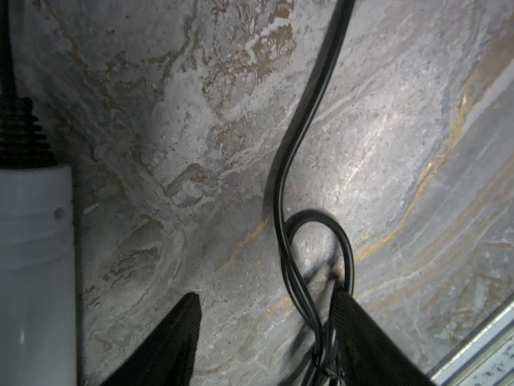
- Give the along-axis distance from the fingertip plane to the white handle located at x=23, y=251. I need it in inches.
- 0.4 in.
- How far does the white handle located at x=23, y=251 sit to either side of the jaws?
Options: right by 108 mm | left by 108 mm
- left by 108 mm
